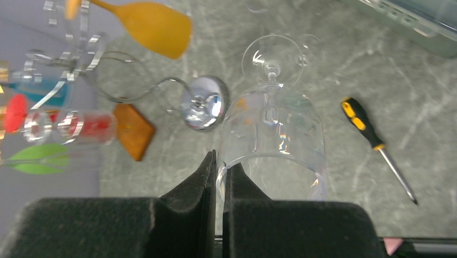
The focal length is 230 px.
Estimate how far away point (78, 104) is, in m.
0.880
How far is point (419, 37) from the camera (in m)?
0.361
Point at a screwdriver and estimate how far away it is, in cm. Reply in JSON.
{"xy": [353, 109], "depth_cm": 40.0}
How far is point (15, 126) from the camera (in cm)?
41.8
